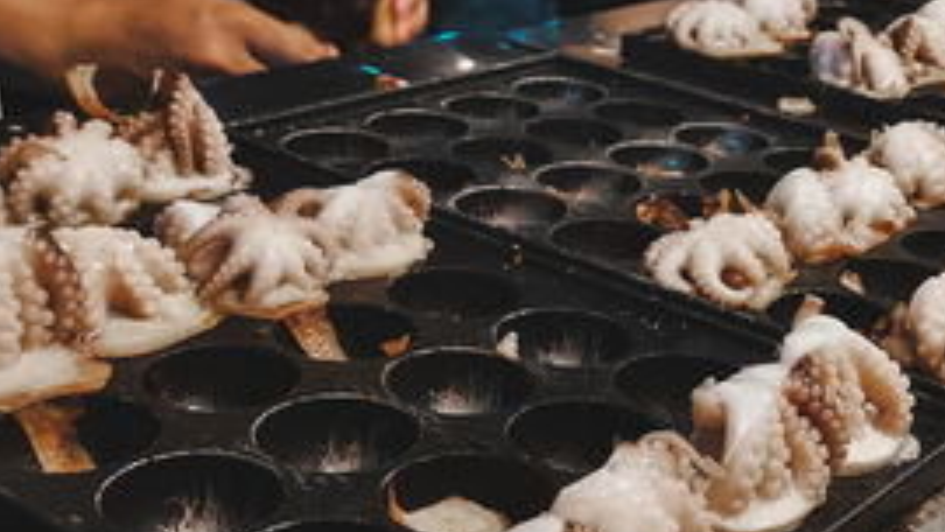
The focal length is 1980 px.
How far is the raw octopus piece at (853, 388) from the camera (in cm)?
51.6
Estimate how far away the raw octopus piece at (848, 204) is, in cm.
66.8
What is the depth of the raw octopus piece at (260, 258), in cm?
58.1
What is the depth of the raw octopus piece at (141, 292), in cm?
55.9
